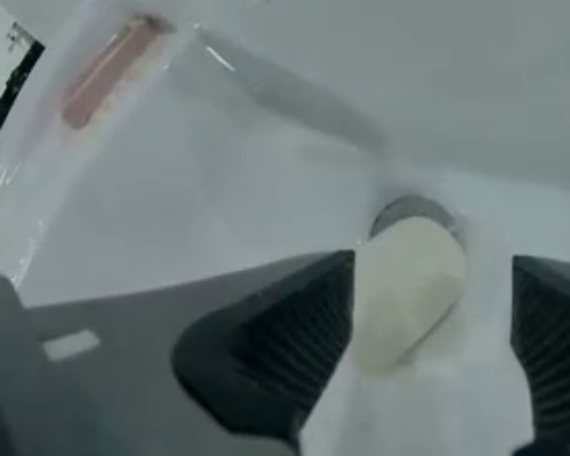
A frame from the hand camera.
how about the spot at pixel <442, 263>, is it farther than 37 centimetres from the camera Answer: No.
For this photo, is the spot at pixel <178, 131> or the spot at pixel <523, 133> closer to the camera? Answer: The spot at pixel <523, 133>.
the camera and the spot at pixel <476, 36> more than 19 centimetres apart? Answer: No.
